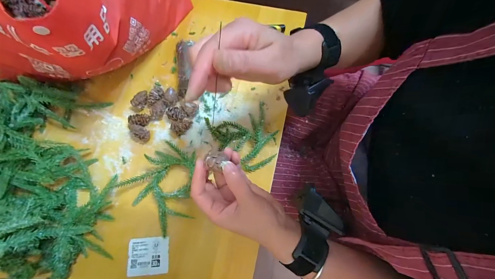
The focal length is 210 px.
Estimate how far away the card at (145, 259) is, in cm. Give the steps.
Endpoints: (128, 256), (168, 256)
Actual size ≈ 6.0 cm
Size in the image = 168 - 128 = 40 px
Distance = focal length × actual size / size in the image = 210 × 6.0 / 40 = 31.5 cm
